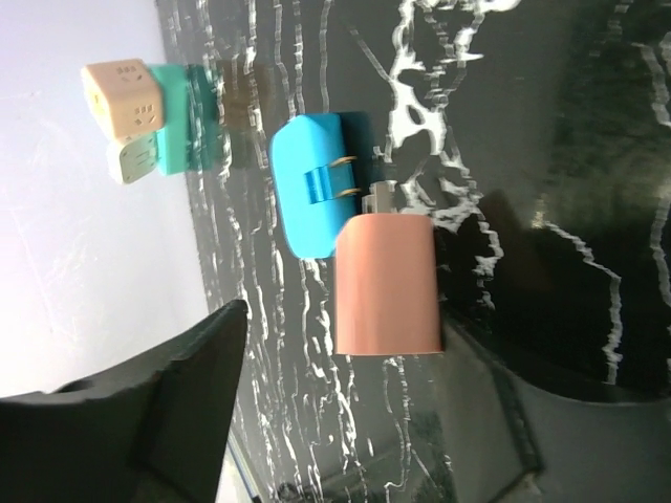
Putting the bright-blue block at (308,144) and the plug at (124,96) in a lunchbox without changing their sideways order in the image, on which side does the plug at (124,96) end up: right or left?
=> left
Tap the bright-blue block at (308,144) on its left side, camera view. Does the bright-blue block at (308,144) end up farther or closer, relative to the plug at (124,96)?
=> farther
If someone said the plug at (124,96) is nearer the camera than the bright-blue block at (308,144), would they be right or wrong?
=> wrong
If the true camera distance of the plug at (124,96) were mistakenly recorded as the distance of the bright-blue block at (308,144), would the recorded value for the bright-blue block at (308,144) be too low or too high?
=> too high
